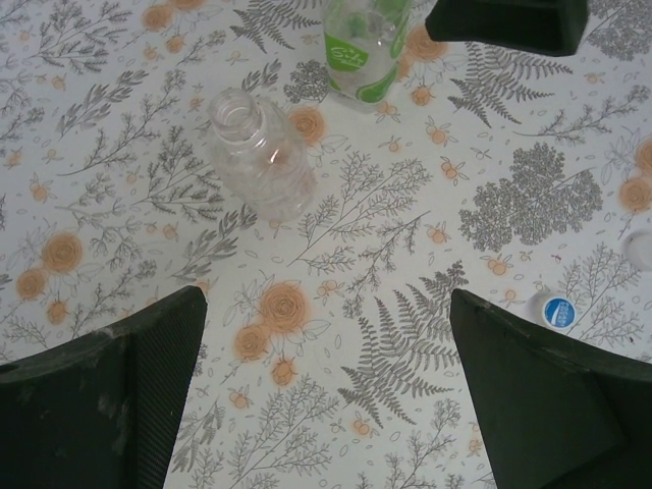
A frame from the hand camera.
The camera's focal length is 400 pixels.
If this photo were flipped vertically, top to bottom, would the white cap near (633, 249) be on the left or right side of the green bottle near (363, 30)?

right

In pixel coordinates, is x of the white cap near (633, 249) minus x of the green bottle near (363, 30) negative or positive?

positive

